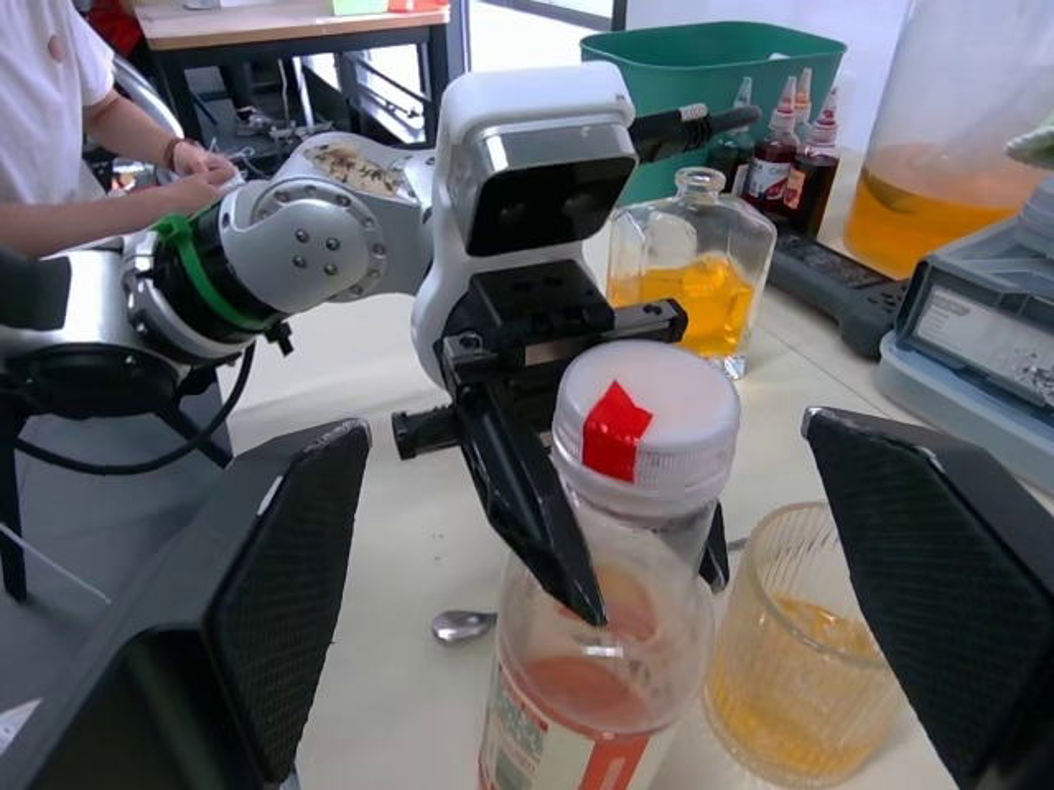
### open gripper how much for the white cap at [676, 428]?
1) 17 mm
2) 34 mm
2)

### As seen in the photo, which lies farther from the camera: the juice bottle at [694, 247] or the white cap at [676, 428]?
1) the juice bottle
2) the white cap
1)

